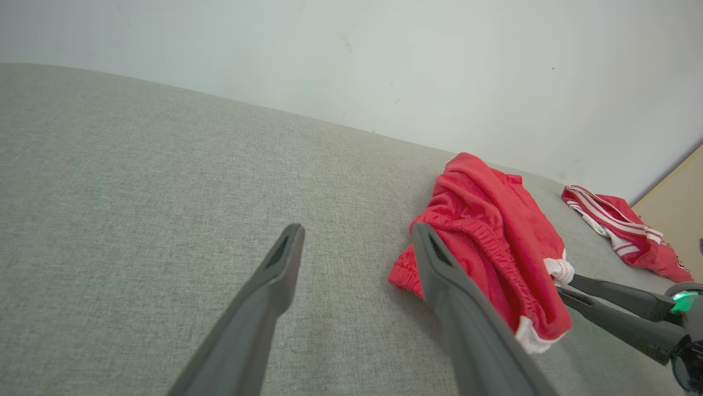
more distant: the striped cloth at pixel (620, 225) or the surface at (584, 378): The striped cloth at pixel (620, 225)
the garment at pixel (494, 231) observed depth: 17 centimetres
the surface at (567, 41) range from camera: 59 centimetres
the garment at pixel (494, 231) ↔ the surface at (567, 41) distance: 69 centimetres
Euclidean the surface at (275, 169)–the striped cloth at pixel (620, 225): 47 centimetres
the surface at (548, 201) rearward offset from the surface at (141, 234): 25 centimetres
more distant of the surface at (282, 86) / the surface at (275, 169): The surface at (282, 86)
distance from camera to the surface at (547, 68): 62 centimetres
